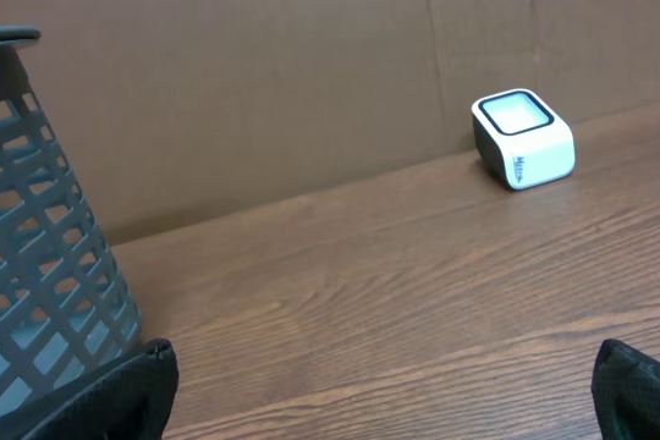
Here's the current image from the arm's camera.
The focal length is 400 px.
required lateral move for the grey plastic basket at column 62, row 313 ... left
the grey plastic basket at column 62, row 313 forward distance from tips along the gripper's axis (mm) ... 141
